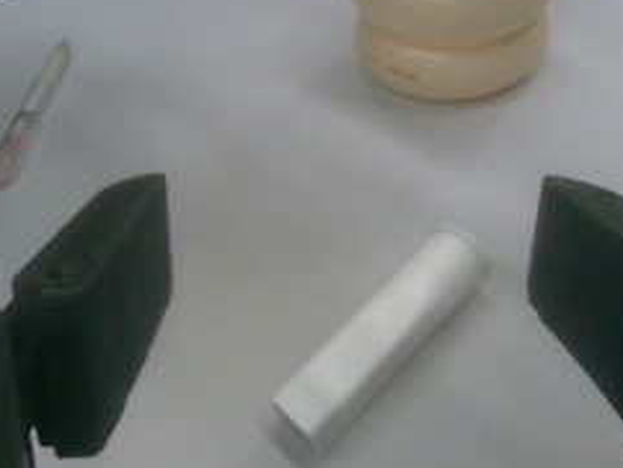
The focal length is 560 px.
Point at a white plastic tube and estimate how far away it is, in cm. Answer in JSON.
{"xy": [324, 396], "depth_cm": 17.3}
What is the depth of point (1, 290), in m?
0.248
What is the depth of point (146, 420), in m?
0.197
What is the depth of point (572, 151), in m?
0.259
